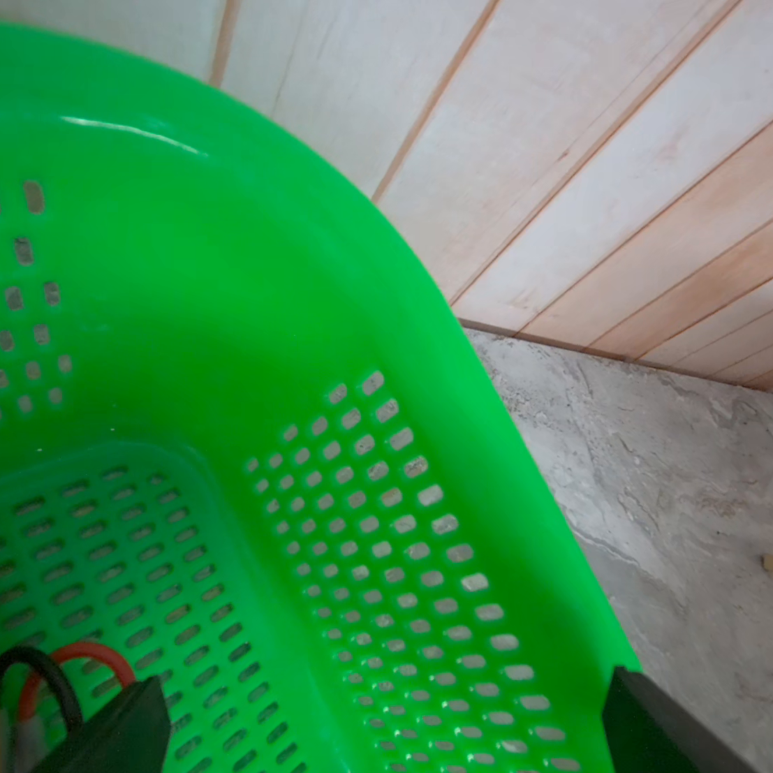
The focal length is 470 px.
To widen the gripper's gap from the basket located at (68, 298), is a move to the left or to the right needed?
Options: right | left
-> right
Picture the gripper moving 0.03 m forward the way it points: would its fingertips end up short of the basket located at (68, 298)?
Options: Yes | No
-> Yes
